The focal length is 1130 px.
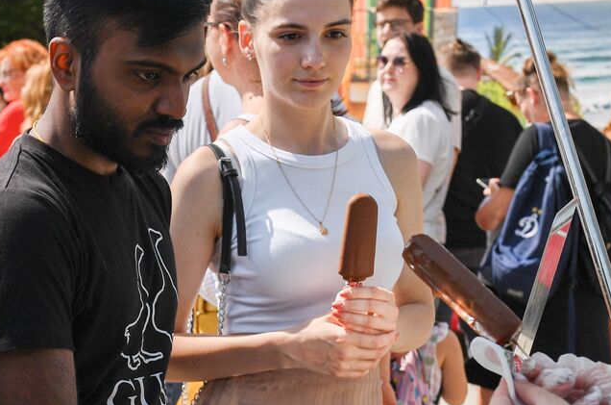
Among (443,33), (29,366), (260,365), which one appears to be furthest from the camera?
(443,33)

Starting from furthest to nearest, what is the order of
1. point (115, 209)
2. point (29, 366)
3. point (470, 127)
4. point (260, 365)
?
point (470, 127) → point (260, 365) → point (115, 209) → point (29, 366)

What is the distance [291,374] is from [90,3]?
36.3 inches

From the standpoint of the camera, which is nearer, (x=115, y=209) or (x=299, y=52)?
(x=115, y=209)

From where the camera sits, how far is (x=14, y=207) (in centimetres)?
160

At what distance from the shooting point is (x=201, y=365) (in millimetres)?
2288

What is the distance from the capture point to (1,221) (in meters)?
1.59

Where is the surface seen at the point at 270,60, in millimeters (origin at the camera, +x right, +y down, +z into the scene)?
(-79, -311, 2527)

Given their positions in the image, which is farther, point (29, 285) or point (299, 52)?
point (299, 52)

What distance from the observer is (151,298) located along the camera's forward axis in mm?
1887

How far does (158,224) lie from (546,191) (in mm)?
2957

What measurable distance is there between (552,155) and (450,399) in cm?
111

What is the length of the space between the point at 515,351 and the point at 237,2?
225 centimetres

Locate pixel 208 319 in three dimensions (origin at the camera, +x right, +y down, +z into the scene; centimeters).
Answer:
(-28, 35, 334)

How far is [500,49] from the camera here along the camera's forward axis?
9671 mm

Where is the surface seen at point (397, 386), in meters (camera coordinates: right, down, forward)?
(0.28, 0.57, 3.52)

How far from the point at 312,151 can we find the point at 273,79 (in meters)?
0.19

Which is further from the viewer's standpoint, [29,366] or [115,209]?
[115,209]

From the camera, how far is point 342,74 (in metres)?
2.56

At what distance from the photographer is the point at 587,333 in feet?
13.5

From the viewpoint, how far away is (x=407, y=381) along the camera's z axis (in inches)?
140

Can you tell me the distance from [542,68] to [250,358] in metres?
0.78

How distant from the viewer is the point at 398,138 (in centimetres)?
278
